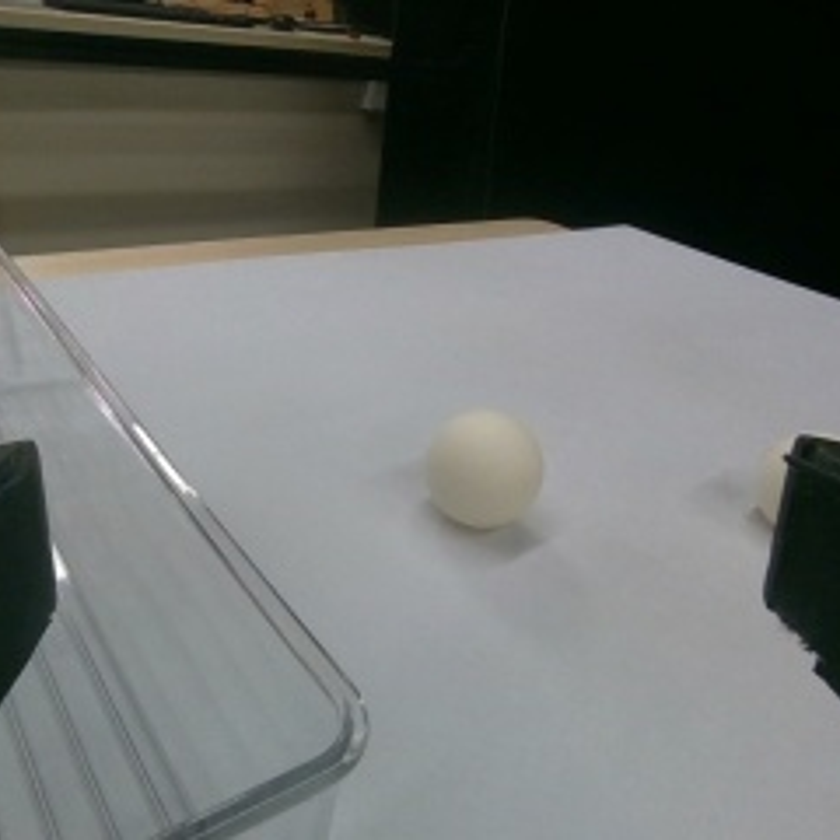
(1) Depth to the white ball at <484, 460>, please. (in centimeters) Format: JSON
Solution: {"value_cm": 24.3}
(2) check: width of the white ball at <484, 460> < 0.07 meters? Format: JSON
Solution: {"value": true}
